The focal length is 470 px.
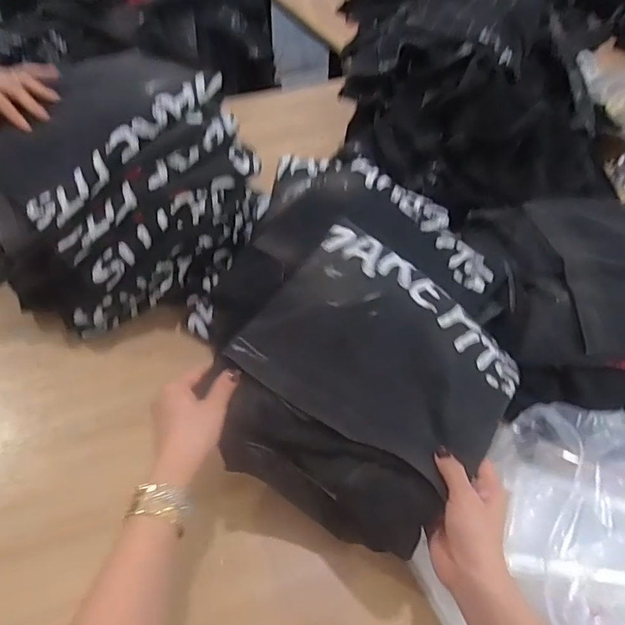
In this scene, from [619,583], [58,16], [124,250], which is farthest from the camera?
[58,16]

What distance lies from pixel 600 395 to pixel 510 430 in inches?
4.02

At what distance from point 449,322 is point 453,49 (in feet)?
1.569

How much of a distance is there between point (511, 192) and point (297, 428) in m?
0.548

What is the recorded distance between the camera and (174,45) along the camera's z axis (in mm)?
926

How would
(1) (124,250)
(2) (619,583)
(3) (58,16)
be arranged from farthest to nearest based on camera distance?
1. (3) (58,16)
2. (1) (124,250)
3. (2) (619,583)

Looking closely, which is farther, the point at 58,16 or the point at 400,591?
the point at 58,16

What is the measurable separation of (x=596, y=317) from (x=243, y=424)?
0.419 metres

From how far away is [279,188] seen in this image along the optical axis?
68.5 cm

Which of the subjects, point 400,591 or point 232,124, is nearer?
point 400,591

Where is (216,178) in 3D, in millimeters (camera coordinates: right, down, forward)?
(-121, -168, 592)

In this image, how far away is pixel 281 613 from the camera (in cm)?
45.2

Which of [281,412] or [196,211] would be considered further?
[196,211]

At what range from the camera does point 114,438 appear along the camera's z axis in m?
0.566

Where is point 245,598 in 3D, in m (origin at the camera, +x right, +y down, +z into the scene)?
(-0.066, 0.282, 0.454)

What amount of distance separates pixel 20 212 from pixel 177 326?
235 mm

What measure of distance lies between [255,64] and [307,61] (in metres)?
1.728

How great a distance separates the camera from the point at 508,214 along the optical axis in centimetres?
68.3

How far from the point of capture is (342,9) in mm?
1412

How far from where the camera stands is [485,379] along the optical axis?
49.7 cm

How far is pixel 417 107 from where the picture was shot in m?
0.784

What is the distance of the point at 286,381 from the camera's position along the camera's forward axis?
477mm

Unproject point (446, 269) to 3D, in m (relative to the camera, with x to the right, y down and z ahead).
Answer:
(0.167, -0.053, 0.598)
